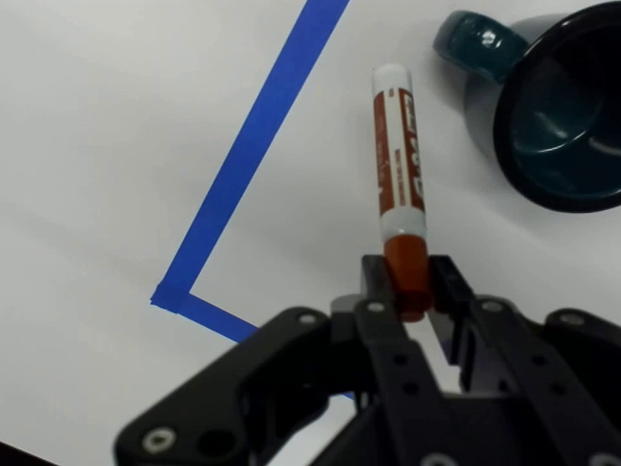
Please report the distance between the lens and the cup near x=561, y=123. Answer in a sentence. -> Seen from the camera, the cup near x=561, y=123 lies at a depth of 12.0 inches.
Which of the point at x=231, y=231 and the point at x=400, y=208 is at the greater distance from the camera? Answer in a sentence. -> Of the point at x=231, y=231 and the point at x=400, y=208, the more distant from the viewpoint is the point at x=231, y=231.
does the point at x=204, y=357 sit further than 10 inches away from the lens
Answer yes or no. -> Yes
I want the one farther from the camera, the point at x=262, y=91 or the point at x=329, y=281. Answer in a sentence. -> Of the point at x=262, y=91 and the point at x=329, y=281, the camera is farther from the point at x=329, y=281.
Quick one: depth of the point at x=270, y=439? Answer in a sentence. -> The estimated depth of the point at x=270, y=439 from the camera is 4.2 inches.
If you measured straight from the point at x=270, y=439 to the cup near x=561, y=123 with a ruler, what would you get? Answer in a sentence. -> In the real scene, the point at x=270, y=439 and the cup near x=561, y=123 are separated by 11.3 inches, point to point.
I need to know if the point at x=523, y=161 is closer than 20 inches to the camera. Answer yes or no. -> Yes
